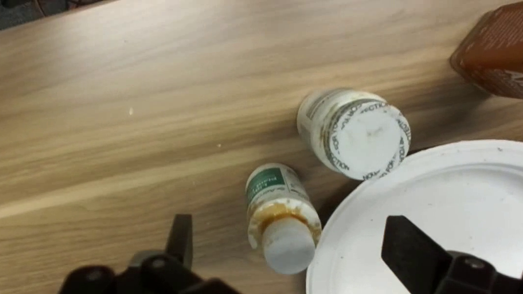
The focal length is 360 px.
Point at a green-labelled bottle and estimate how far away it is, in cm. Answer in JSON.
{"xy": [281, 215], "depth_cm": 19.6}
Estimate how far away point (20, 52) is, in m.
0.254
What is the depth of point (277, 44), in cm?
24.3
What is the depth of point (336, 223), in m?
0.258
